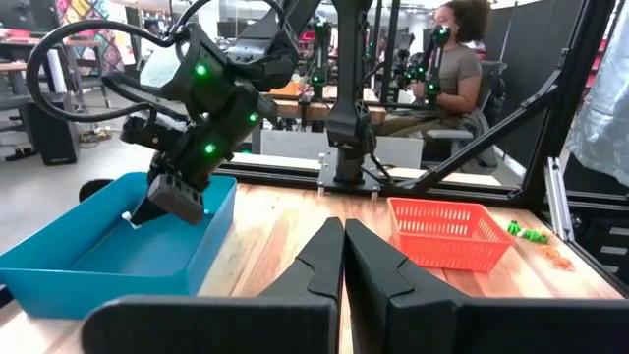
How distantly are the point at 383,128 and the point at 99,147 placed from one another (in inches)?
125.21

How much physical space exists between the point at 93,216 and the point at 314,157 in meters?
1.22

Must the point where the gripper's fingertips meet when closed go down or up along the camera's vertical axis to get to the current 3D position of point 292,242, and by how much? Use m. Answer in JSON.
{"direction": "down", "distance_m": 0.076}

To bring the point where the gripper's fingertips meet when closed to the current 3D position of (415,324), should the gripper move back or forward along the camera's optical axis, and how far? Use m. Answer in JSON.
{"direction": "back", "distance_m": 0.060}

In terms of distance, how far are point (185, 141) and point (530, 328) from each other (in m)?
0.36

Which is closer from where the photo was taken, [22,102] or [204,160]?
[204,160]

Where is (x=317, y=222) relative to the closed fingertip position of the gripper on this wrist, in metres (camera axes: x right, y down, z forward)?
(-0.008, 0.054, 0.431)

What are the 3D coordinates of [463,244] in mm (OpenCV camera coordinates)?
(193, 85, 416)

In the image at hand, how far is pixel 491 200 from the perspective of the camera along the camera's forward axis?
24.78 inches

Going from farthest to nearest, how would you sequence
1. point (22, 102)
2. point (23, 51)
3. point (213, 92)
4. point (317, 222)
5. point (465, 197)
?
point (23, 51), point (22, 102), point (465, 197), point (317, 222), point (213, 92)

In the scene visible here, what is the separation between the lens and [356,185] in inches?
25.42

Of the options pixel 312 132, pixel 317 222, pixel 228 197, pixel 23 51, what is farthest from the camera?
pixel 23 51

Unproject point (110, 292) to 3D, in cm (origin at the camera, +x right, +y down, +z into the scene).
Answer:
(-20.2, 11.1, 30.9)

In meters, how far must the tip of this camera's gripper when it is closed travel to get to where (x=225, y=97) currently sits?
0.27

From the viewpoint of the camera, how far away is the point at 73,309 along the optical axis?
1.049ft

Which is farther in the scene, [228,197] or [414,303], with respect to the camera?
[228,197]

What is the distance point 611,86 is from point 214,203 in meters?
2.74

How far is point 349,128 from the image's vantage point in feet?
1.92

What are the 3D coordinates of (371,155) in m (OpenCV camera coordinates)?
(0.113, -0.048, 0.650)

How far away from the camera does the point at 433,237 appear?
41.6 centimetres

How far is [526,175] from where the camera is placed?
2.010ft

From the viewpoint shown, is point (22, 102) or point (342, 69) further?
point (22, 102)

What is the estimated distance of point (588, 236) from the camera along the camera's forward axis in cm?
62.0

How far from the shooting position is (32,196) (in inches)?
92.80

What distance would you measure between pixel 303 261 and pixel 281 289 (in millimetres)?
13

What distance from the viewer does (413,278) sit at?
2.58 inches

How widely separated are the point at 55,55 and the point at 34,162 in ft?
4.40
